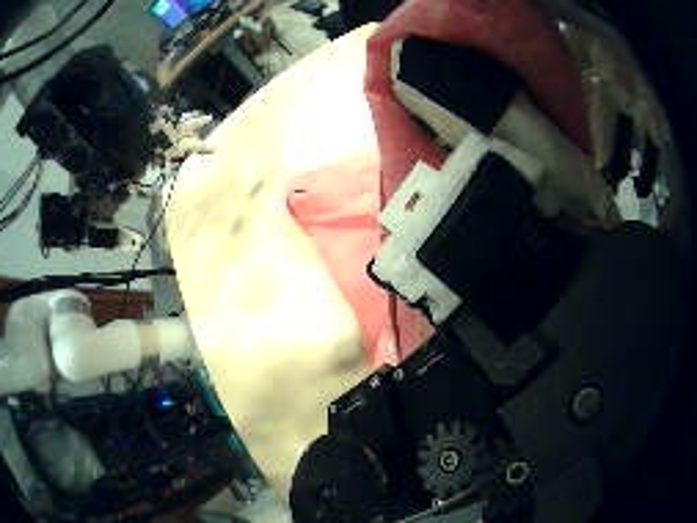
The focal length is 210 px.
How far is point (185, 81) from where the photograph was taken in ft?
3.35

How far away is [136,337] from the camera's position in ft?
0.76

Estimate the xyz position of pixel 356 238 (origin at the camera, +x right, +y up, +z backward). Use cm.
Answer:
(1.0, 2.8, -25.1)

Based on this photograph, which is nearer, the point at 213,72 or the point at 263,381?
the point at 263,381

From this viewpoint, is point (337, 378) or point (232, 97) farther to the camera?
point (232, 97)

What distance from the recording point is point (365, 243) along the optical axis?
0.811ft

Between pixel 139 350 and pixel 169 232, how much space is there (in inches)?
11.92

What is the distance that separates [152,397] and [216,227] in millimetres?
768

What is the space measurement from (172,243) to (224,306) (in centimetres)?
24.5

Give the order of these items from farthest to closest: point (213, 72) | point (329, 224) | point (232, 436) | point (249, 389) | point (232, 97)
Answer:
point (232, 97), point (213, 72), point (232, 436), point (249, 389), point (329, 224)

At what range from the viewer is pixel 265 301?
0.31 metres

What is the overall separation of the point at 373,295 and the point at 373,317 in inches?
1.02

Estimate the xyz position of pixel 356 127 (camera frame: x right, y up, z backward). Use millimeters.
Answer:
(20, 215, -302)

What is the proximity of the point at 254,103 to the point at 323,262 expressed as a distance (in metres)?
0.42

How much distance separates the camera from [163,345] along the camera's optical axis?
0.28 metres

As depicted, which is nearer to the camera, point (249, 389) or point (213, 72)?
point (249, 389)

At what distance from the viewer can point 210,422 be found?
1.130 feet

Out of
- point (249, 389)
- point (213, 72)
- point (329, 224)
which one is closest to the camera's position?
point (329, 224)

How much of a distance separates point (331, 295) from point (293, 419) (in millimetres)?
212

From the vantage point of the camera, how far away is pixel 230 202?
13.75 inches

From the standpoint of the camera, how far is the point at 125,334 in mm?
213

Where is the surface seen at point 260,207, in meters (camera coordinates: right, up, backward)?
(-0.150, 0.093, -0.329)

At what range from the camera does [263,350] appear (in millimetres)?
298
